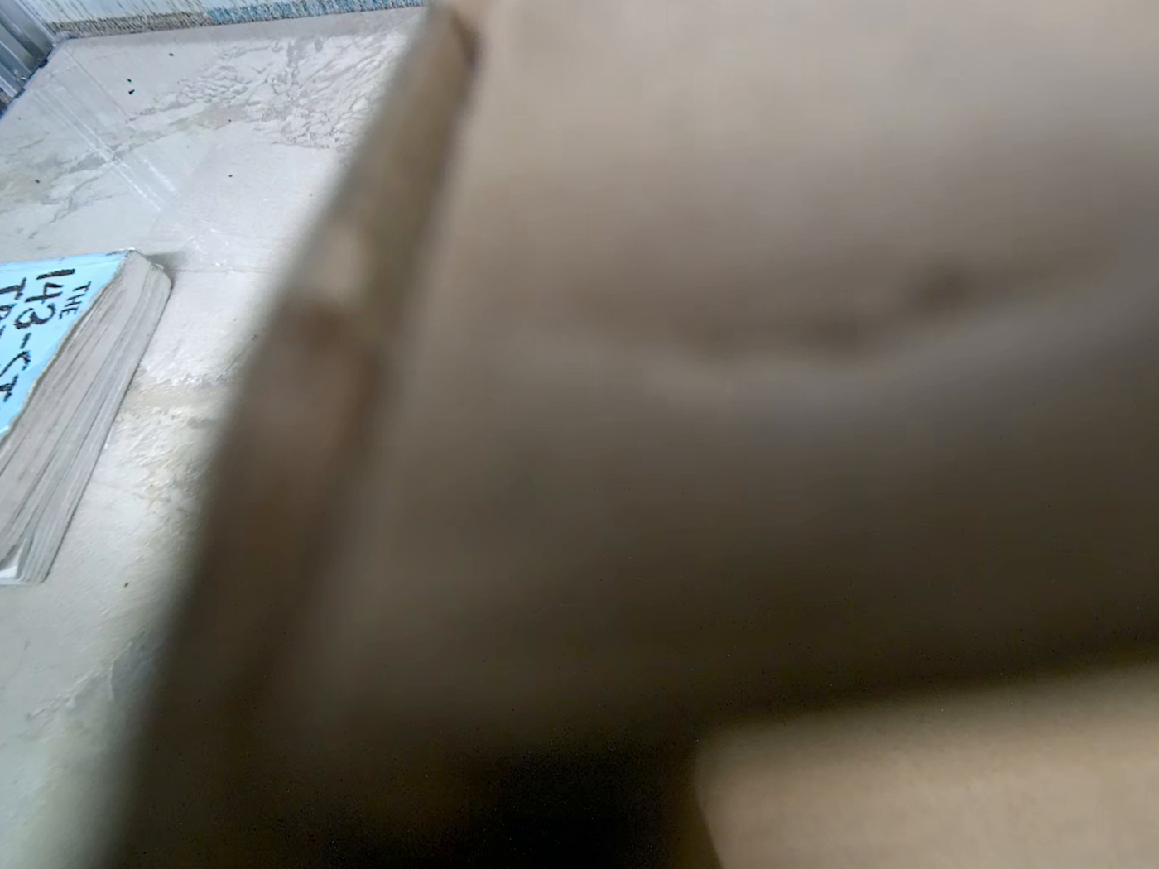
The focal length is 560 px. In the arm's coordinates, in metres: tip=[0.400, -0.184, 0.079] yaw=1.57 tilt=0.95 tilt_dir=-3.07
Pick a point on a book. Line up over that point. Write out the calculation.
Book: pixel (8, 348)
Spot straight below the gripper: (654, 767)
Offset right in the image: about -0.246 m
Offset up in the image: about 0.134 m
Image right, in the arm's axes = (cos(yaw), sin(yaw)) = (cos(1.57), sin(1.57)) = (0.001, 1.000)
Image up, in the arm's axes = (-sin(yaw), cos(yaw)) = (-1.000, 0.001)
Move = offset right * image right + offset up * image up = -0.246 * (0.001, 1.000) + 0.134 * (-1.000, 0.001) = (-0.134, -0.246) m
Goal = tip + move = (0.400, -0.184) + (-0.134, -0.246) = (0.266, -0.430) m
Length of the move = sqrt((-0.134)^2 + (-0.246)^2) = 0.280 m
Lined up before the move (within 0.02 m)? 0.280 >= 0.02, so no
